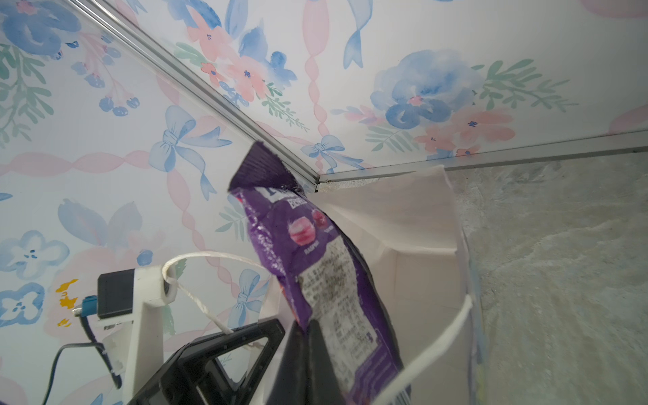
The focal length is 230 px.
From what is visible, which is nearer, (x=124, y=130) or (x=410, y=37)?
(x=410, y=37)

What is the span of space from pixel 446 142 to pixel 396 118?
0.104 metres

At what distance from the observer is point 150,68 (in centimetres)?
48.5

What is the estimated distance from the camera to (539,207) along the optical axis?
317 mm

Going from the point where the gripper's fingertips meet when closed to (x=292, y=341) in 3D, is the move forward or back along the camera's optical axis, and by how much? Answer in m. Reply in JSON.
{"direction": "back", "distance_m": 0.018}

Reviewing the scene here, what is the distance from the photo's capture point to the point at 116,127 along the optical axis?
17.60 inches

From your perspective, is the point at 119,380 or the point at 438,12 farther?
the point at 438,12

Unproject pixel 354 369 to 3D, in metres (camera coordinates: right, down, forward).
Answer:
(0.014, 0.045, 0.065)

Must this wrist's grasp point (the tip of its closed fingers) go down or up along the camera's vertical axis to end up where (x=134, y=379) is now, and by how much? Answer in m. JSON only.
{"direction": "down", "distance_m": 0.064}

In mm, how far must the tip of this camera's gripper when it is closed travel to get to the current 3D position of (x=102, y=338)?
179

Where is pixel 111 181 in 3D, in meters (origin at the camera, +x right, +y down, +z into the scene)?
(-0.376, -0.039, 0.437)

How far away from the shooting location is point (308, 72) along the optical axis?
407 millimetres

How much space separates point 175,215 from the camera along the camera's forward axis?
50.8cm

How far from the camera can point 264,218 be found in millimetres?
85

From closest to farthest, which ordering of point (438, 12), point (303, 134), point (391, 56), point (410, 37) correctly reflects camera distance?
point (438, 12) → point (410, 37) → point (391, 56) → point (303, 134)

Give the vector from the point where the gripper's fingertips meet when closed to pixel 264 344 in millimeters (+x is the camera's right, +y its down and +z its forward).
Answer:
(-36, 66, 105)

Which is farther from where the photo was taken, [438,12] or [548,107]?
[548,107]

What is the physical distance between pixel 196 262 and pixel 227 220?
11.4 centimetres

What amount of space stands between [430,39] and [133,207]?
0.572 metres

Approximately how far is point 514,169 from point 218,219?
0.595 meters

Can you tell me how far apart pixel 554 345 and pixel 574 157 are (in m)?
0.238

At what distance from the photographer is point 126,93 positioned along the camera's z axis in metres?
0.459

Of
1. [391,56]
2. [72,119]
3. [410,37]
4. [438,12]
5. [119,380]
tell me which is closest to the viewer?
[119,380]

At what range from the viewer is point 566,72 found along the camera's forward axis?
271mm

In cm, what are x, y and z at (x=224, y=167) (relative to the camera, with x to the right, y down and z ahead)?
(-21.1, -8.6, 58.5)

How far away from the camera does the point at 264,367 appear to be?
0.625 feet

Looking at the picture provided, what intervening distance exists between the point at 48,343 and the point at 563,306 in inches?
29.43
